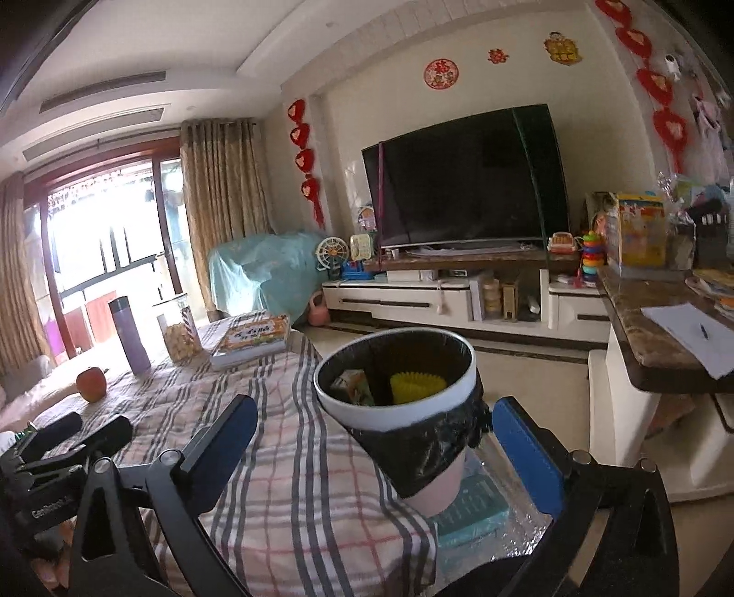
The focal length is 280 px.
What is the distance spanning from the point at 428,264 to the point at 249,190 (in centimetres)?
218.9

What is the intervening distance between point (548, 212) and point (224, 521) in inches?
58.99

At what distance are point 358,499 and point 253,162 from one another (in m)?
3.215

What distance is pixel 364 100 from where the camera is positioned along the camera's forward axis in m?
1.694

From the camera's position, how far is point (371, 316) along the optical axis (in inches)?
74.56

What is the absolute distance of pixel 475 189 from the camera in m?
1.307

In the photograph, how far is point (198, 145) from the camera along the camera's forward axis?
2.008 meters

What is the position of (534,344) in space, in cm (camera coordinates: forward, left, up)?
(122.9, -79.4, -14.1)

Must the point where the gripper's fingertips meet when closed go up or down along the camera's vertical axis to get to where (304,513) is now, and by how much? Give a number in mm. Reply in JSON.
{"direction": "down", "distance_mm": 117}

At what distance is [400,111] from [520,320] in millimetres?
1556

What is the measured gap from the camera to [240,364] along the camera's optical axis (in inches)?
18.80

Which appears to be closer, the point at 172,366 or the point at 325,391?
the point at 325,391

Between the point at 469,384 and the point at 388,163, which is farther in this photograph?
the point at 388,163

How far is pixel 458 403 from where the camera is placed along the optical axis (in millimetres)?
268

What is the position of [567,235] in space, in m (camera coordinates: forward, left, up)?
(1.062, -0.915, 0.375)

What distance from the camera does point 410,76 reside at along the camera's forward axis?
4.613ft

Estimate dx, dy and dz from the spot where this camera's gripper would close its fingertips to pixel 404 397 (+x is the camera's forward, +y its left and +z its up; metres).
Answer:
(0.268, -0.044, -0.083)

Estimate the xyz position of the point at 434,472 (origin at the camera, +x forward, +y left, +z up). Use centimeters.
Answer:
(26.7, -6.6, -17.0)

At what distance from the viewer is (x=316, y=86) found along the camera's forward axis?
1753 millimetres

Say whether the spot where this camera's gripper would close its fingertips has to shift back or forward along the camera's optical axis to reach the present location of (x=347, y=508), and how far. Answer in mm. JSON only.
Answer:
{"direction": "forward", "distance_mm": 49}

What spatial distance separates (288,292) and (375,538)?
1935 millimetres

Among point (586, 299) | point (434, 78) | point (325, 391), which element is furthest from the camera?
point (434, 78)

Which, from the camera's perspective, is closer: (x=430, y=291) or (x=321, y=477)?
(x=321, y=477)

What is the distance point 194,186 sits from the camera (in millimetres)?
2086

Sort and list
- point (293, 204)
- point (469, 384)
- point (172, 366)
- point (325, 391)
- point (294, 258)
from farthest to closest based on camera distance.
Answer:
point (293, 204) → point (294, 258) → point (172, 366) → point (325, 391) → point (469, 384)

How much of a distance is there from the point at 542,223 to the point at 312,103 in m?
2.085

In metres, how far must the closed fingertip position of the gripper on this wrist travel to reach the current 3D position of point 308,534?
0.136
